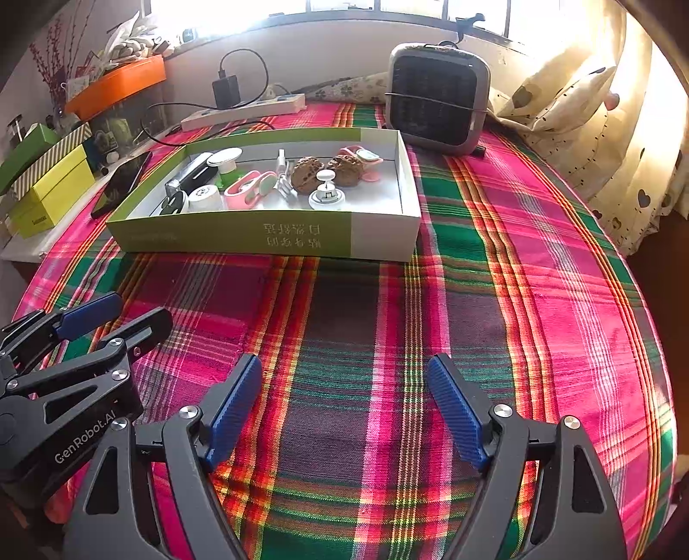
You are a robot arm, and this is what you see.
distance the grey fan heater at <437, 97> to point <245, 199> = 22.8 cm
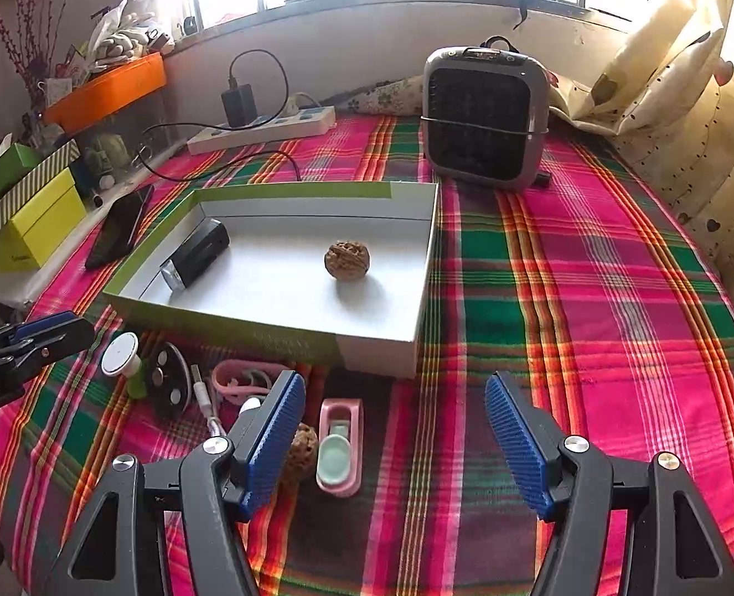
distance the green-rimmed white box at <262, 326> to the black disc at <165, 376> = 7.4 cm
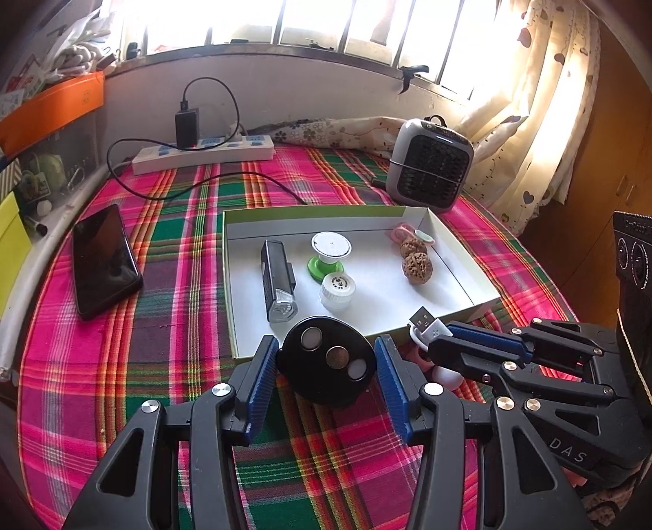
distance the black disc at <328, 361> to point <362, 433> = 7.4 cm
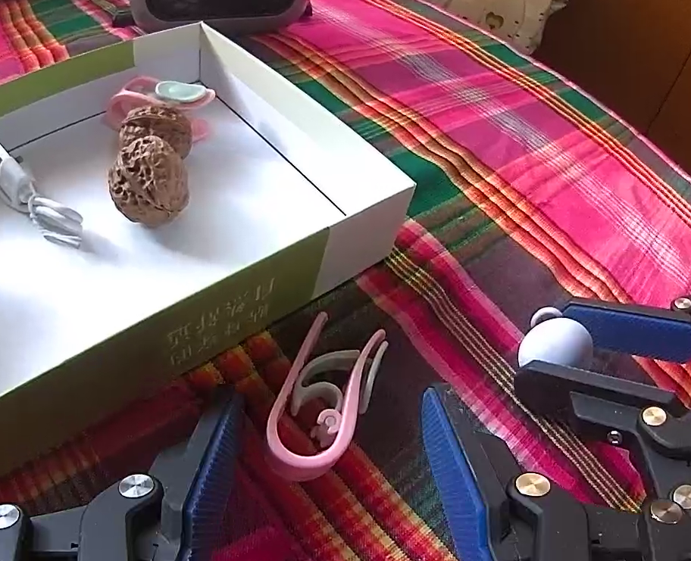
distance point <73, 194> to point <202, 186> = 5.4 cm
